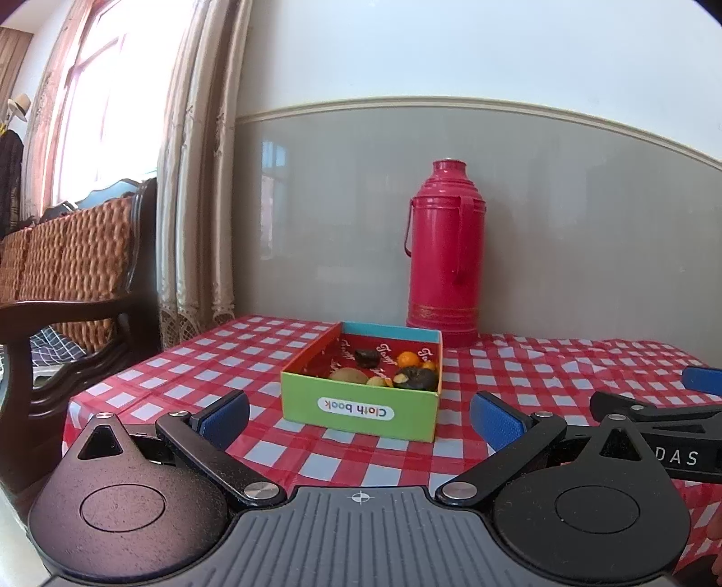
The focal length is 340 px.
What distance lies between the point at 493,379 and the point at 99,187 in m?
1.337

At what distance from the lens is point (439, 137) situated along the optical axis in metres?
0.675

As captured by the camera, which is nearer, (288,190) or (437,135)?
(437,135)

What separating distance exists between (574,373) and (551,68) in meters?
0.725

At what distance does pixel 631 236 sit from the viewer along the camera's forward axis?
1.977 ft

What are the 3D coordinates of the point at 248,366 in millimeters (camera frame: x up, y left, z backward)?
(-82, 168, -481)

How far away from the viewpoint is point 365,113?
700mm

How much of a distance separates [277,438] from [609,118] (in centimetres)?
95.9

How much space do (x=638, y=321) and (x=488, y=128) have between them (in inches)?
23.42

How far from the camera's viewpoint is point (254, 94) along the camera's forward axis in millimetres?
758

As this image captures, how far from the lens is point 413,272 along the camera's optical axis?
24.93 inches

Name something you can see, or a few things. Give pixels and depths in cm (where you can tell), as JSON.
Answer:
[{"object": "wooden wicker chair", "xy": [67, 271]}, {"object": "brown kiwi", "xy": [347, 375]}, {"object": "colourful cardboard box", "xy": [361, 408], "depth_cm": 31.9}, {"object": "red-checked tablecloth", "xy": [519, 370], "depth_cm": 49.9}, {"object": "tall red thermos", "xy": [445, 255], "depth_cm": 57.2}]

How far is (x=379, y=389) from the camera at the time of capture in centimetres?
30.9

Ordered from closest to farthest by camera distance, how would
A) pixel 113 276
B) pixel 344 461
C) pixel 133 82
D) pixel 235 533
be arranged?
pixel 235 533
pixel 344 461
pixel 113 276
pixel 133 82

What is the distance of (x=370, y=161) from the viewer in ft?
2.370

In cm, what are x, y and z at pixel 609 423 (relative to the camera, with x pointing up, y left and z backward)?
(-3.3, -7.4, -7.7)

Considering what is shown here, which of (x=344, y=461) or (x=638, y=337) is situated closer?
(x=344, y=461)

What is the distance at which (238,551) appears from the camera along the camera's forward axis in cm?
4.2
